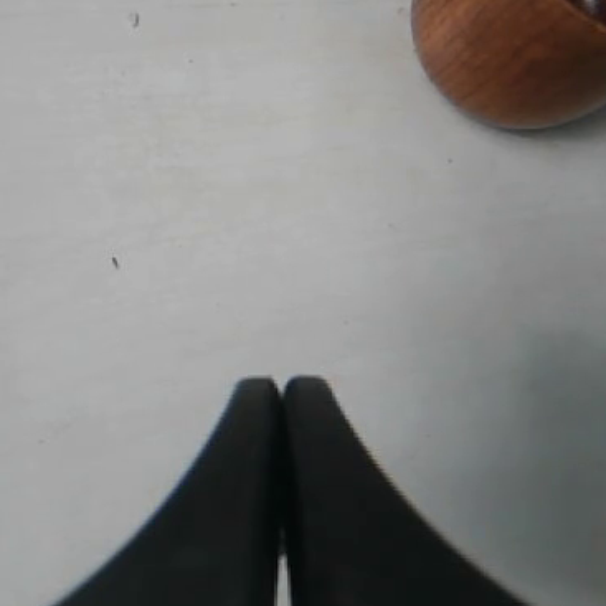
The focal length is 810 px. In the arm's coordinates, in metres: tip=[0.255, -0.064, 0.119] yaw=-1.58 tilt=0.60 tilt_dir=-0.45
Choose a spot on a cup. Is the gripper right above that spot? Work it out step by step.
Cup: at (562, 37)
Spot straight below the gripper: (160, 406)
Error right in the picture ≈ 0.093 m
Error up in the picture ≈ 0.096 m
Picture right, in the arm's axes = (cos(yaw), sin(yaw)) = (cos(-1.58), sin(-1.58)) = (-0.009, -1.000)
Picture up, in the arm's axes = (-sin(yaw), cos(yaw)) = (1.000, -0.009)
Move = error right × picture right + error up × picture up = 0.093 × (-0.009, -1.000) + 0.096 × (1.000, -0.009) = (0.095, -0.094) m
Goal = tip + move = (0.255, -0.064) + (0.095, -0.094) = (0.350, -0.158) m
Length of the move = √(0.095² + (-0.094)²) = 0.134 m
Lined up (within 0.02 m)? 0.134 ≥ 0.02, so no
